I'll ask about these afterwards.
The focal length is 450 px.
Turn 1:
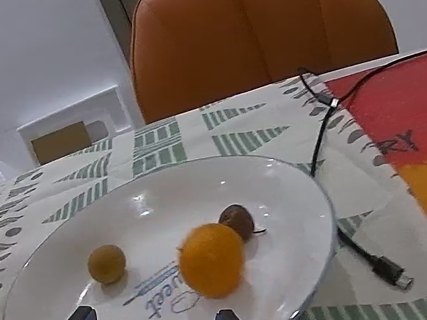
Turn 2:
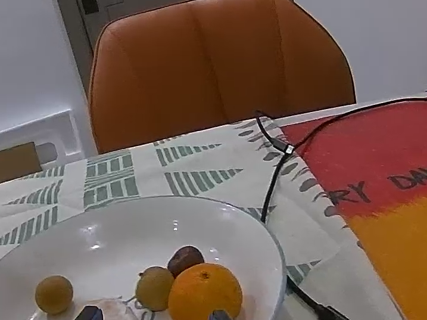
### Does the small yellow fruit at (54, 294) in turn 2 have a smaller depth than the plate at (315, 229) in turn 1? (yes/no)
No

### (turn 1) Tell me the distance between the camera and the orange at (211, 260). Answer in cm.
22.8 centimetres

